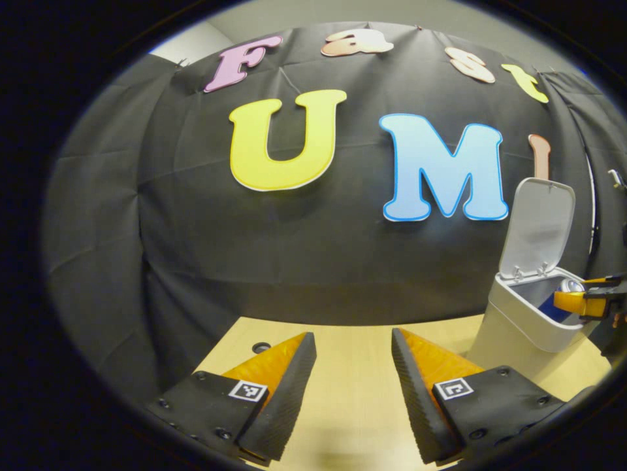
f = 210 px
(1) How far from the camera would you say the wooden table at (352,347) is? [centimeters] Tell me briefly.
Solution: The wooden table at (352,347) appears at a camera distance of 50.2 cm.
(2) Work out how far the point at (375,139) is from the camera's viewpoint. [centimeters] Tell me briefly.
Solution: The camera is separated from the point at (375,139) by 45.3 cm.
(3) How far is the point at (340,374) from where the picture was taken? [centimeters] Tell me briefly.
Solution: The estimated depth of the point at (340,374) from the camera is 40.4 cm.
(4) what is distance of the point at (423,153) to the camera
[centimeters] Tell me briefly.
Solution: The camera sees the point at (423,153) at a depth of 41.8 cm.
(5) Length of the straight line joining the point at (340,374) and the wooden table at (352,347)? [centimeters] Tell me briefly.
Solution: As the crow flies, the point at (340,374) to the wooden table at (352,347) is 11.3 cm.
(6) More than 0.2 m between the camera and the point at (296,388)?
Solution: no
